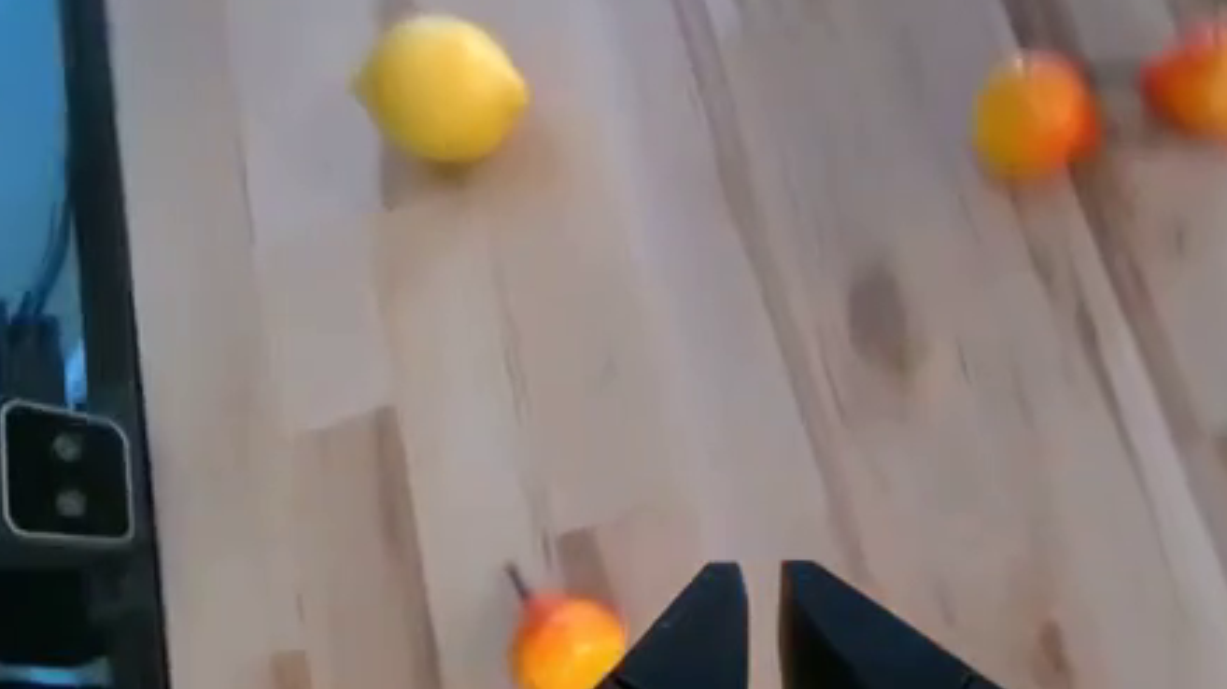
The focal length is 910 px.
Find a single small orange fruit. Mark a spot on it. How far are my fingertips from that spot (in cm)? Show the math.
Where the fingertips would meet: at (776, 593), depth ~ 10.9 cm
Single small orange fruit: at (567, 645), depth ~ 24.6 cm
Forward = object depth - fingertip depth = 24.6 - 10.9 = 13.7 cm
Right of the fingertips ~ -4.3 cm
Down from the fingertips ~ 3.7 cm
Straight-line distance = sqrt(forward**2 + right**2 + down**2) = sqrt(13.7**2 + (-4.3)**2 + 3.7**2) = 14.8 cm
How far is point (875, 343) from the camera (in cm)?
26.7
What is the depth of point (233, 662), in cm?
29.0
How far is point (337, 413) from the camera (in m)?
0.300
